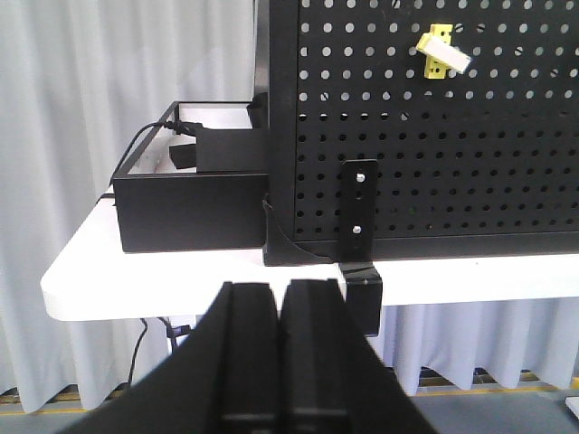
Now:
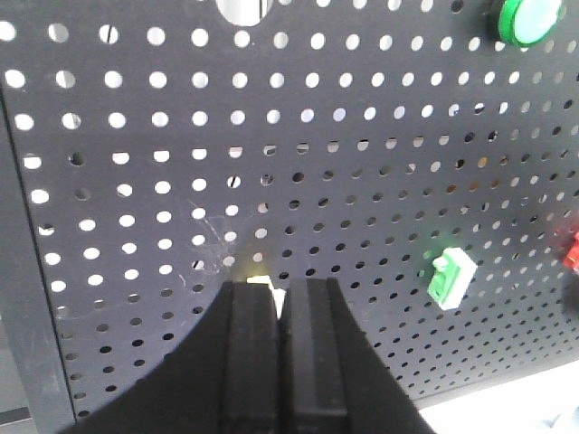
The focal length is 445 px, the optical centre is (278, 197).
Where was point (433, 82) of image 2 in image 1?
out of view
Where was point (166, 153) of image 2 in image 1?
out of view
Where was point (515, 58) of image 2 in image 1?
out of view
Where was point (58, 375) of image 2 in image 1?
[292, 89]
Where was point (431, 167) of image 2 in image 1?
out of view
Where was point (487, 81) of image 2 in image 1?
out of view
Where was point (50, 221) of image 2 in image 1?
out of view
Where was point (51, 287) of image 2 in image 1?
[302, 2]
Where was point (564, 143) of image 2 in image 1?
out of view
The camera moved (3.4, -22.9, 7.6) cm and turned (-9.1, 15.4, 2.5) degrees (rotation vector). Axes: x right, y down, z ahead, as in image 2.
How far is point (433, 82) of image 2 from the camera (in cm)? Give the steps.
Match in image 1: out of view, so can't triangulate
Depth by eye ≈ 22.5 cm
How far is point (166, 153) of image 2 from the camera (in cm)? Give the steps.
Match in image 1: out of view, so can't triangulate
Depth by eye ≈ 19.6 cm
